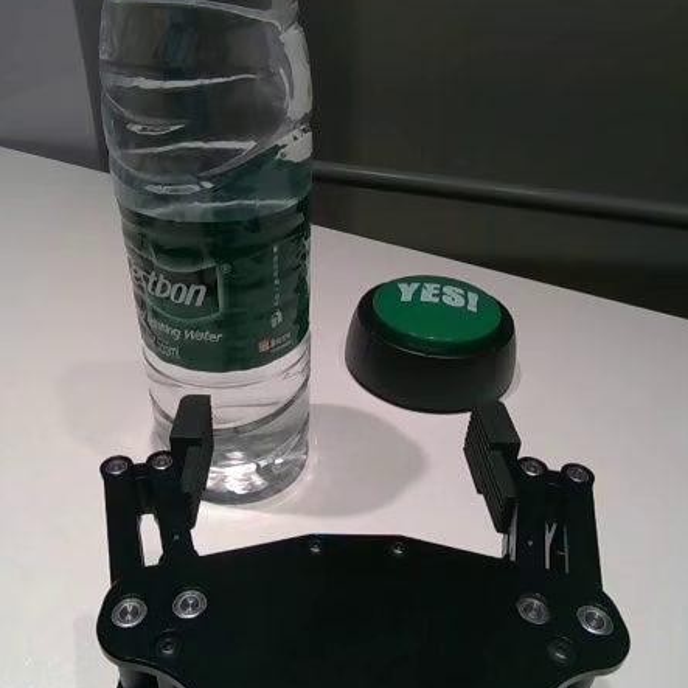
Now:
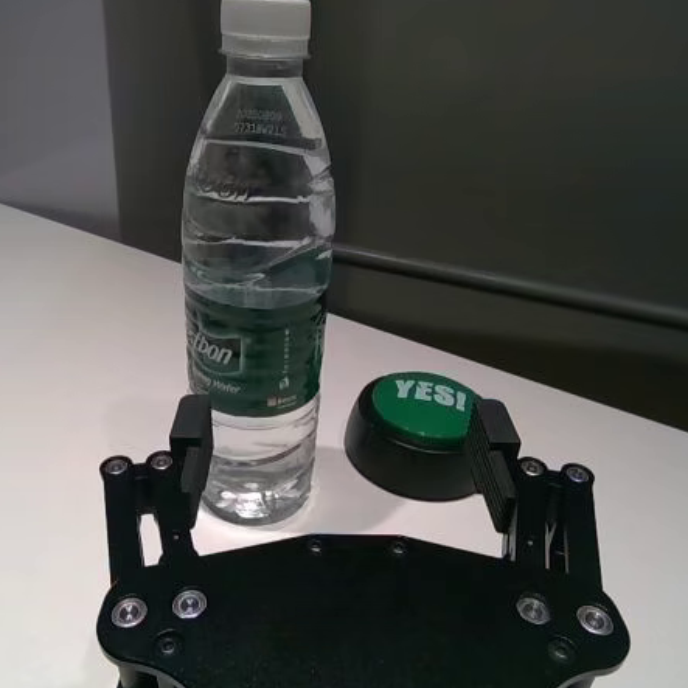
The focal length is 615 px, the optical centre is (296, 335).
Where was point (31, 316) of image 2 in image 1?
out of view
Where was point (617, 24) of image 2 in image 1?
out of view
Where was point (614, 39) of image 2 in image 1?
out of view
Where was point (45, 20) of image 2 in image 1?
out of view
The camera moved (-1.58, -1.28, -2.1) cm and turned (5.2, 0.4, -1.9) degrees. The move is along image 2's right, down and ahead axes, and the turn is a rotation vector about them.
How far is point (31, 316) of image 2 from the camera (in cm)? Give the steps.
Match in image 1: out of view, so can't triangulate
Estimated depth ≈ 47.1 cm
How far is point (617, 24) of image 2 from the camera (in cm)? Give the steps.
Match in image 1: out of view, so can't triangulate
Estimated depth ≈ 55.3 cm
